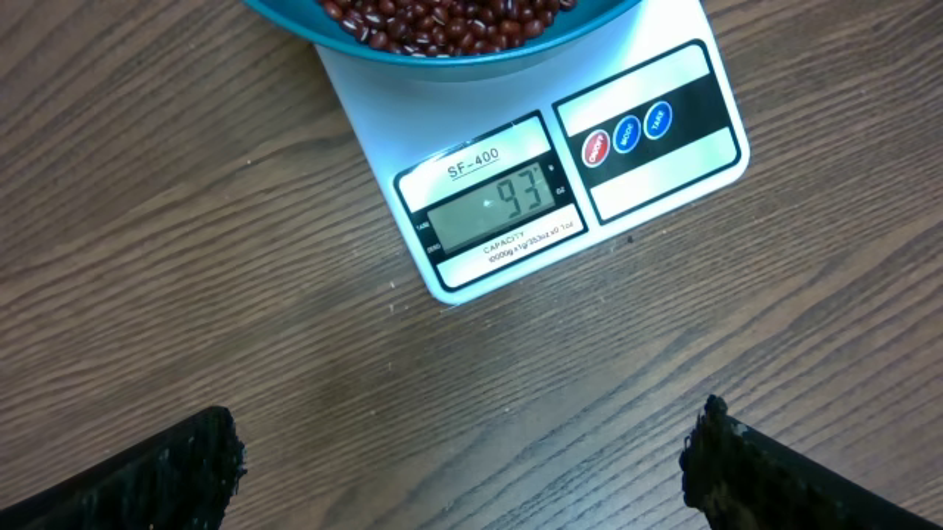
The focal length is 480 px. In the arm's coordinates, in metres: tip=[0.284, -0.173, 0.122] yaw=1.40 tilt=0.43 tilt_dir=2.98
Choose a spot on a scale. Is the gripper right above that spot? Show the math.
Scale: at (528, 161)
Spot straight below the gripper: (472, 330)
Gap right in the picture: about 0.023 m
Gap up in the picture: about 0.076 m
Picture right, in the arm's axes = (cos(yaw), sin(yaw)) = (cos(1.40), sin(1.40)) = (0.170, 0.985)
Picture up, in the arm's axes = (-sin(yaw), cos(yaw)) = (-0.985, 0.170)
Move = gap right * picture right + gap up * picture up = 0.023 * (0.170, 0.985) + 0.076 * (-0.985, 0.170) = (-0.071, 0.036) m
New position = tip + move = (0.284, -0.173) + (-0.071, 0.036) = (0.213, -0.137) m
Length of the move = sqrt((-0.071)^2 + 0.036^2) = 0.080 m
Lined up (within 0.02 m)? 0.080 >= 0.02, so no
